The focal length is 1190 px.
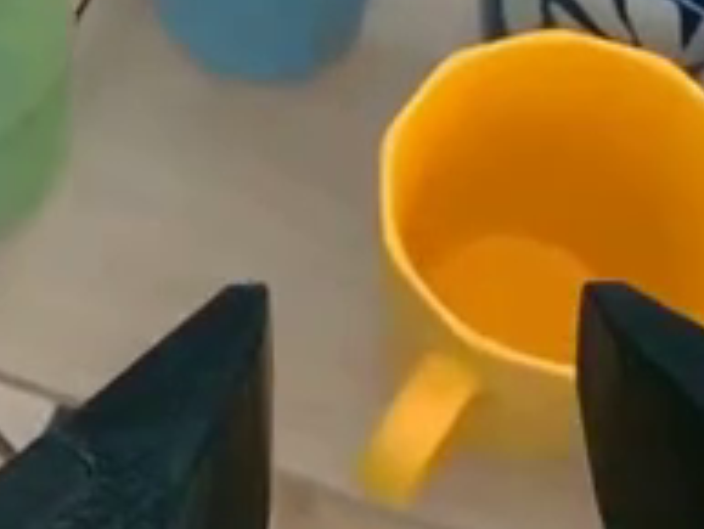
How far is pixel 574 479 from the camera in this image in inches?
13.59

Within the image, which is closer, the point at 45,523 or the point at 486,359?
the point at 45,523

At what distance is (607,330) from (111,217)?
11.51 inches

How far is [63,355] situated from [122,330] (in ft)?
0.061

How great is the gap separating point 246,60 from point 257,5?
0.116ft

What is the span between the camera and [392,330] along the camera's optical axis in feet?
0.970

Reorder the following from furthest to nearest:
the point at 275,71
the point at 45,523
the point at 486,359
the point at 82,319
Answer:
the point at 275,71 → the point at 82,319 → the point at 486,359 → the point at 45,523

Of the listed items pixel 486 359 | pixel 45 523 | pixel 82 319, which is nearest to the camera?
pixel 45 523

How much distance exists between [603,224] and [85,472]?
280 mm

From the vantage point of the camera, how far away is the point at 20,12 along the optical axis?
0.627ft

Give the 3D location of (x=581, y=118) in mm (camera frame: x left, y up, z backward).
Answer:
(-59, 38, -306)

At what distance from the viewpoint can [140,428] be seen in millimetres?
76

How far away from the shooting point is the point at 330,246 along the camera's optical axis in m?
0.373

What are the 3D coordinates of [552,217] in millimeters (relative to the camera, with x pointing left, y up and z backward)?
(-58, 14, -346)

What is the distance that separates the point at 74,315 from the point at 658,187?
0.572 feet

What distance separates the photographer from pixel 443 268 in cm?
35.7

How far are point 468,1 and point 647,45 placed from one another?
109mm

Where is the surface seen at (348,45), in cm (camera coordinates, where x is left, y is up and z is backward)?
(0.1, 7.4, -39.4)

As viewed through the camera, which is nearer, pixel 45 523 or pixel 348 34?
pixel 45 523

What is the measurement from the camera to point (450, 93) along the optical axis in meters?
0.286

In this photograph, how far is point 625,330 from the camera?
96 mm

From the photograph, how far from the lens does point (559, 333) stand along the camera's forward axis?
355 millimetres

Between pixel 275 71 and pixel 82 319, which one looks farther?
pixel 275 71
